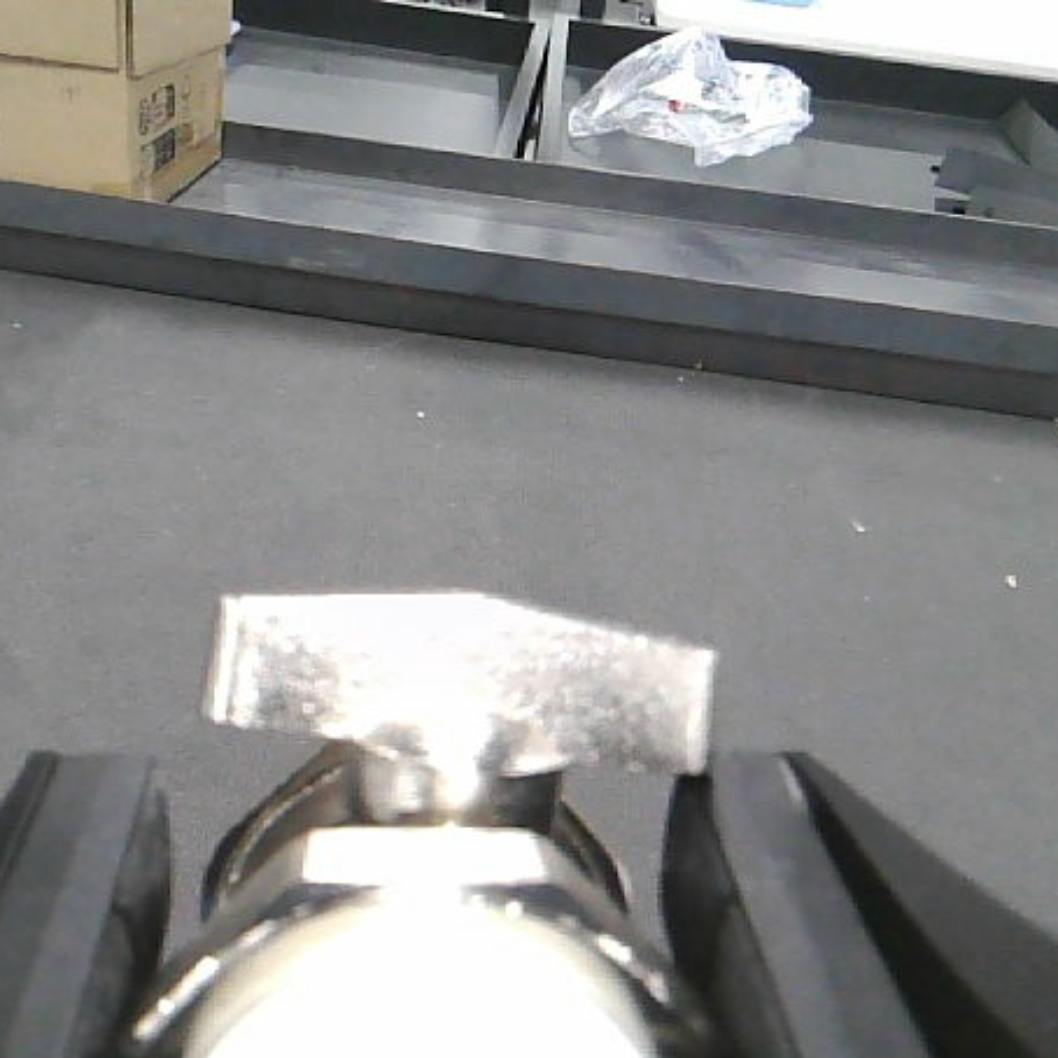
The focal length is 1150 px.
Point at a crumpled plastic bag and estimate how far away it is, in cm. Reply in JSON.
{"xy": [690, 92], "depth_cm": 163.5}
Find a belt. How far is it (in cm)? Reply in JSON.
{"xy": [22, 467], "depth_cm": 74.9}
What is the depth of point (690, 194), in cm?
114.0
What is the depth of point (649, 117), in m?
1.638
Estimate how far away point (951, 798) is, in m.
0.602
